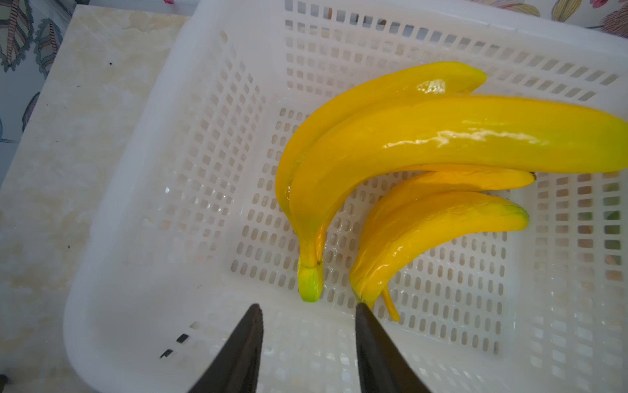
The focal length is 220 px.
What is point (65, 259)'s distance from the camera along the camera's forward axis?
0.217 m

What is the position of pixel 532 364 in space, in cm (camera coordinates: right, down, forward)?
(18.6, 13.4, 19.7)

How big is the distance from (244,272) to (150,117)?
0.146 metres

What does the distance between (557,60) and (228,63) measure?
0.242m

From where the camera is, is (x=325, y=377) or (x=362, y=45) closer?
(x=325, y=377)

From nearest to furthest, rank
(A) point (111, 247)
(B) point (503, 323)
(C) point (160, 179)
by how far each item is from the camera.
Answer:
(A) point (111, 247), (C) point (160, 179), (B) point (503, 323)

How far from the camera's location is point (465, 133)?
0.348 feet

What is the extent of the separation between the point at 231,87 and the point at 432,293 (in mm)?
254

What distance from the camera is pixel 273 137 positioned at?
23.8 centimetres

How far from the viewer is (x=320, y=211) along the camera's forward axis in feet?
0.466

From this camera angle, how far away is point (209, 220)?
0.199 metres

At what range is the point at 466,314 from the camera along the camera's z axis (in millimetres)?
213

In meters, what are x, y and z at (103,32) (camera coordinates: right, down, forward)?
(-0.263, -0.191, 0.267)

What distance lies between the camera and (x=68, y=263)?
8.52 inches

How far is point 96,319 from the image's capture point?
4.60 inches

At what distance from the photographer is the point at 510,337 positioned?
21.0 centimetres

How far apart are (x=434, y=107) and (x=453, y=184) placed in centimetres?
9.9

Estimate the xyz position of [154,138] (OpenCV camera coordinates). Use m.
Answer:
(-0.099, -0.034, 0.136)

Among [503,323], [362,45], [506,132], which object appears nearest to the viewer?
[506,132]

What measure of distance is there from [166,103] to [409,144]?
0.147 metres

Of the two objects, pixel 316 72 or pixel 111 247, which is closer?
pixel 111 247

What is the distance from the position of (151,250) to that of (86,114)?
0.215m

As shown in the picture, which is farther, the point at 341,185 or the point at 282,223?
the point at 282,223
